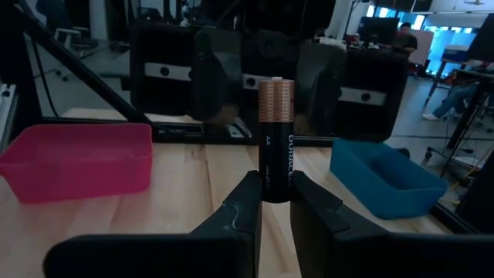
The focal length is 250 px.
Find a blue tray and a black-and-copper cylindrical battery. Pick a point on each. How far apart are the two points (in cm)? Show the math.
Blue tray: pixel (397, 199), depth ≈ 38.7 cm
Black-and-copper cylindrical battery: pixel (276, 89), depth ≈ 10.1 cm
Difference across the image ≈ 24.7 cm
Depth difference = 38.7 − 10.1 = 28.6 cm
Straight-line distance = √(difference across the image² + depth difference²) = √(24.7² + 28.6²) = 37.8 cm
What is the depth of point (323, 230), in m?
0.065
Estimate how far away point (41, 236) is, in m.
0.294
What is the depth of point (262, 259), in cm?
31.0
